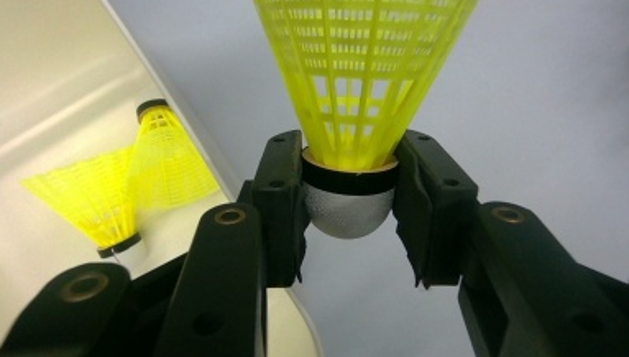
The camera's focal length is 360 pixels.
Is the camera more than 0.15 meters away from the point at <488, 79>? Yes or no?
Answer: yes
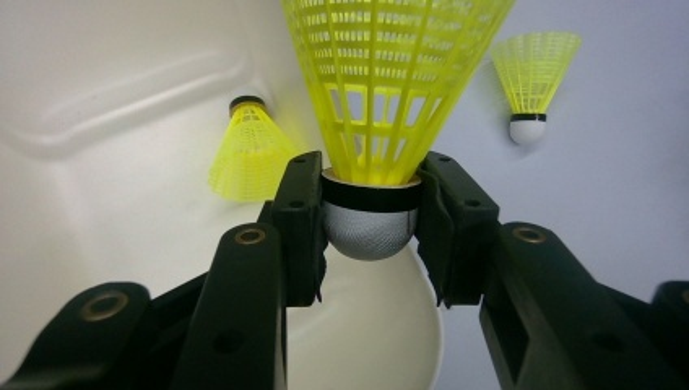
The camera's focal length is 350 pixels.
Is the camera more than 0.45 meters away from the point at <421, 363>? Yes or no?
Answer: no
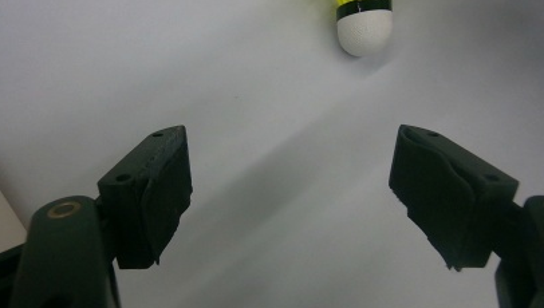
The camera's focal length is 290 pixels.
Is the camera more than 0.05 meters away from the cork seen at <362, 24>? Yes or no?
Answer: yes
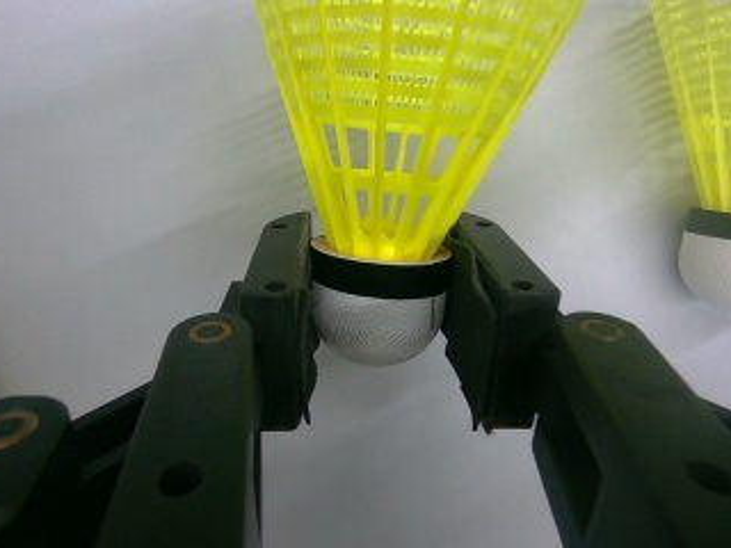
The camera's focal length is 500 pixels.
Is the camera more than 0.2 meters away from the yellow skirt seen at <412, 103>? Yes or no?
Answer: no
